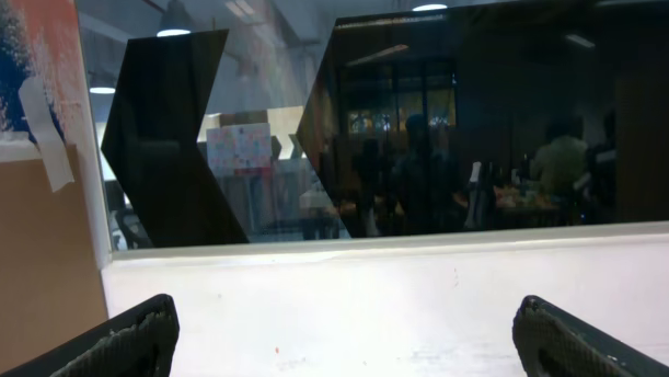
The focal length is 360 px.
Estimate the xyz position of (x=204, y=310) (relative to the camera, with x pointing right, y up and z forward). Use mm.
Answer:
(-261, -245, 716)

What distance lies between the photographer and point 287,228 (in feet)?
2.394

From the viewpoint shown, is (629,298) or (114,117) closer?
(629,298)

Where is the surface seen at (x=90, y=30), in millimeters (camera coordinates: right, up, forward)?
(-486, 315, 712)

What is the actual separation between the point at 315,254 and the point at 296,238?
65 millimetres

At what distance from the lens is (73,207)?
0.664 metres

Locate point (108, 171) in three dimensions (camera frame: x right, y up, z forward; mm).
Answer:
(-470, 35, 748)

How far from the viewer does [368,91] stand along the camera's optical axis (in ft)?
2.226

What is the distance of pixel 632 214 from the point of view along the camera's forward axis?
65.3cm

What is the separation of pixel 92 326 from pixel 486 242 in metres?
0.766

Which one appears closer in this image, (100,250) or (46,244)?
(46,244)

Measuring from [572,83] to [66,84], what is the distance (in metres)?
0.938

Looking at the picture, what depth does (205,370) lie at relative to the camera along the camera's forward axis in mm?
733

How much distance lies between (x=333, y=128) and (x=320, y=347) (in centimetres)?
43.3

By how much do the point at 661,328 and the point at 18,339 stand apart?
109.0 cm

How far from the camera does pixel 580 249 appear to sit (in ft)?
2.068

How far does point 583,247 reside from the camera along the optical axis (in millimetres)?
630

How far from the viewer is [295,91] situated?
693 mm

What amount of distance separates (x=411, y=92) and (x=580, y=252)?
427 millimetres

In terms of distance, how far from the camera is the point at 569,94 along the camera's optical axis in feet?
2.092
